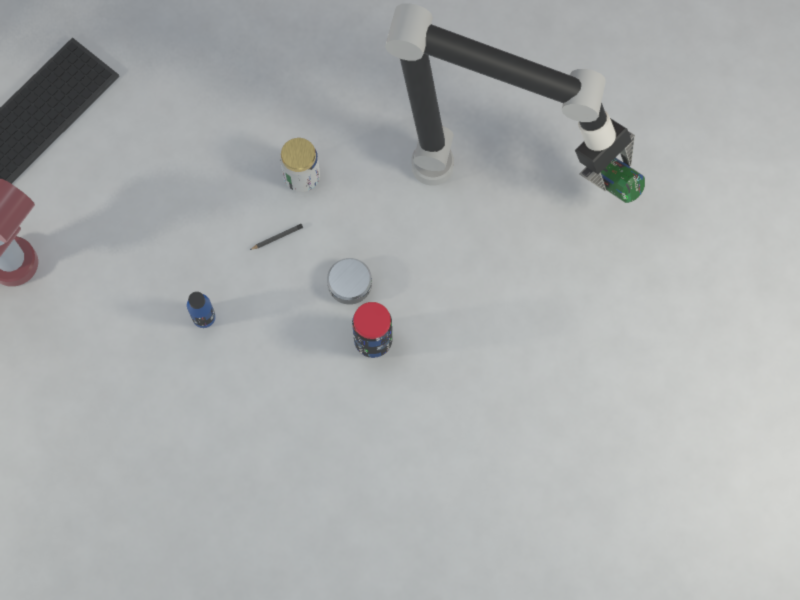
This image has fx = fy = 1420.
Less than 100 cm from the camera: is that where the point at (670,109) is? Reply YES or NO.
NO
how far is the pencil located at (277,236) from the bottle located at (200,310) in real life
about 23 cm
Determine the distance from the point at (356,321) to the jar located at (372,329).
about 3 cm
How far is the bottle located at (200,310) from me, looking through this camera?
about 262 cm
Checking: how far is the pencil located at (277,236) from my camera right now?
about 275 cm
Where along the depth axis is the point at (356,321), counting from the camera?
about 257 cm
